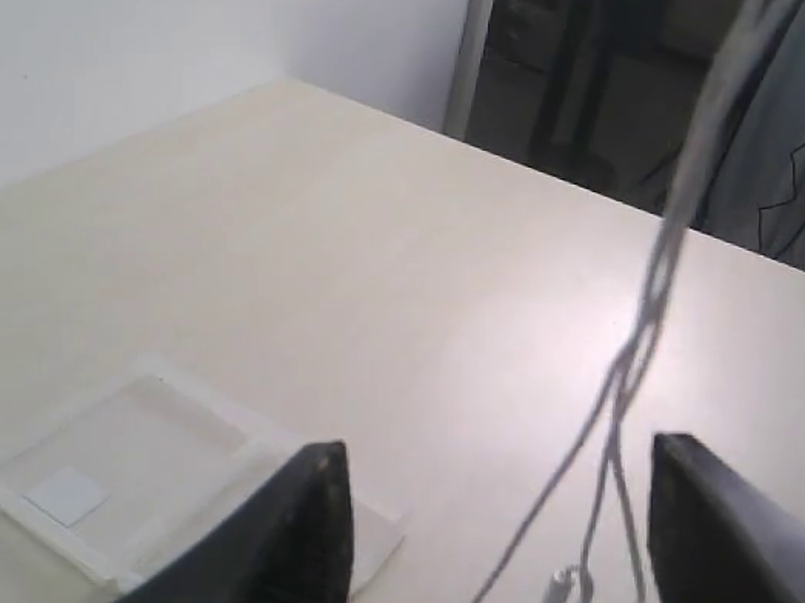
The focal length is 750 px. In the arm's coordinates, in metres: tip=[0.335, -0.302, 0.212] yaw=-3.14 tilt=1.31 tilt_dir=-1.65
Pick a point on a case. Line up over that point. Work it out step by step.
Case: pixel (123, 471)
Going straight down, the gripper lands: below the picture
Error right in the picture ~ -0.122 m
Error up in the picture ~ 0.174 m
Picture right, in the arm's axes = (cos(yaw), sin(yaw)) = (cos(-3.14), sin(-3.14)) = (-1.000, -0.002)
Picture up, in the arm's axes = (-sin(yaw), cos(yaw)) = (0.002, -1.000)
Move = error right * picture right + error up * picture up = -0.122 * (-1.000, -0.002) + 0.174 * (0.002, -1.000) = (0.122, -0.174) m
Target = tip + move = (0.335, -0.302) + (0.122, -0.174) = (0.457, -0.476) m
Length of the move = sqrt(0.122**2 + (-0.174)**2) = 0.213 m
Lined up before the move (within 0.02 m)? 0.213 >= 0.02, so no
